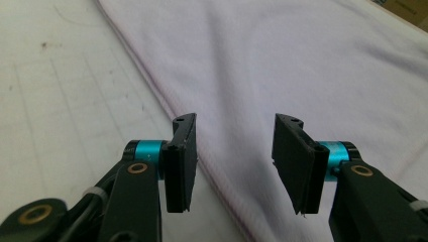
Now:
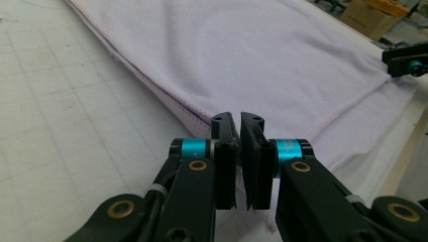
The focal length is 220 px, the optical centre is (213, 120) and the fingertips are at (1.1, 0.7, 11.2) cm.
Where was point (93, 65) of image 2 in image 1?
[137, 95]
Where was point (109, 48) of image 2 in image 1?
[146, 78]
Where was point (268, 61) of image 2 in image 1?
[327, 82]
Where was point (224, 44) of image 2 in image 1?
[277, 63]
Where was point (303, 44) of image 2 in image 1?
[364, 56]
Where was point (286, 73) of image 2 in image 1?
[349, 97]
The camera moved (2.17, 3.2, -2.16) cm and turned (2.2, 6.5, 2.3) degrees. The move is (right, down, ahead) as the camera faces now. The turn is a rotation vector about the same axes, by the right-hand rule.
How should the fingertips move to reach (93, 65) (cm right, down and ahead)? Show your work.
Same point in image 1: (137, 95)
Lens distortion: small
With the camera's turn undone = (137, 95) rotated by (-2.2, -6.5, -2.3) degrees = (107, 106)
Parallax in y = 106 - 65 = 41 px
Pixels from centre = 106 - 120 = -14 px
Depth = (focal length * move down - pixels from centre * move ahead) / parallax = (220 * 3.2 - (-14) * (-2.16)) / 41 = (704 - 30.24) / 41 = 673.76 / 41 = 16.4 cm
Right of the camera = (x - centre x) * depth / focal length = (93 - 213) * 16.4 / 220 = -8.9 cm
Down from the camera = (y - centre y) * depth / focal length = (65 - 120) * 16.4 / 220 = -4.1 cm
Offset = (right, down, depth) - fingertips = (-8.9, -4.1, 16.4) - (1.1, 0.7, 11.2) = (-10.0, -4.8, 5.2) cm
Would the fingertips close on that exact spot? no
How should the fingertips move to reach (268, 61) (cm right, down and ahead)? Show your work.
Same point in image 1: (327, 82)
Lens distortion: small
With the camera's turn undone = (327, 82) rotated by (-2.2, -6.5, -2.3) degrees = (295, 88)
Parallax in x = 295 - 268 = 27 px
Pixels from centre = 295 - 213 = 82 px
Depth = (focal length * move right - pixels from centre * move ahead) / parallax = (220 * 2.17 - 82 * (-2.16)) / 27 = (477.4 - (-177.12)) / 27 = 654.52 / 27 = 24.2 cm
Right of the camera = (x - centre x) * depth / focal length = (268 - 213) * 24.2 / 220 = 6.0 cm
Down from the camera = (y - centre y) * depth / focal length = (61 - 120) * 24.2 / 220 = -6.5 cm
Offset = (right, down, depth) - fingertips = (6.0, -6.5, 24.2) - (1.1, 0.7, 11.2) = (4.9, -7.2, 13.0) cm
Would the fingertips close on that exact spot? no
